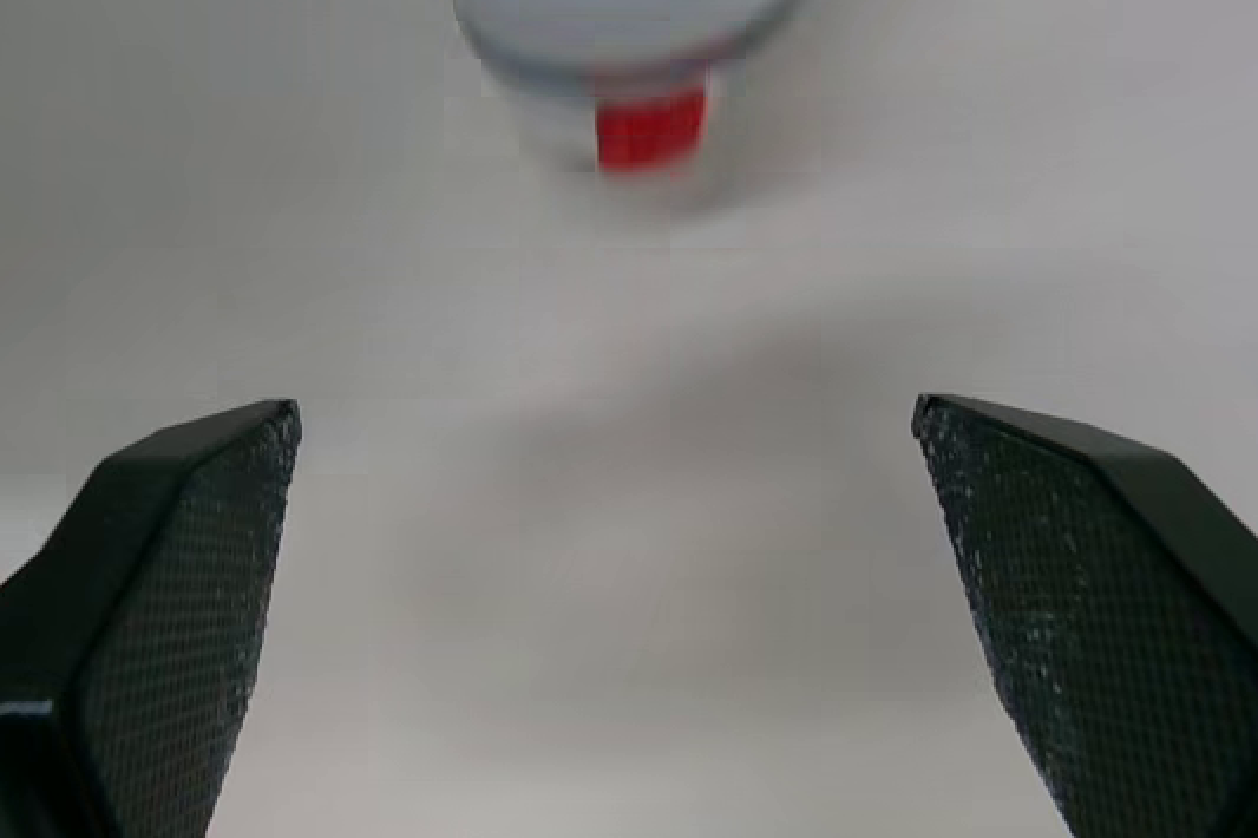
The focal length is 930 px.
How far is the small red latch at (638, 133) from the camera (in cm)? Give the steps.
Physical span ≈ 1.7 cm
Endpoints: (599, 142), (705, 120)
Span in pixels = sqrt((705 - 599)^2 + (142 - 120)^2) = 108 px
Depth = focal length * physical span / span in pixels = 930 * 1.7 / 108 = 14.6 cm
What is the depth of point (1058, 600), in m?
0.08
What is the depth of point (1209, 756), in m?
0.06
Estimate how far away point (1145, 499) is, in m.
0.07
